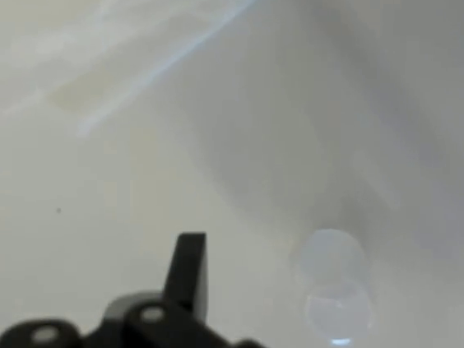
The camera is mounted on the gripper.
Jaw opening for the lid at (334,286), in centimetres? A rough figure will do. 2 centimetres.
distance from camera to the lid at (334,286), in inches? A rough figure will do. 8 inches.
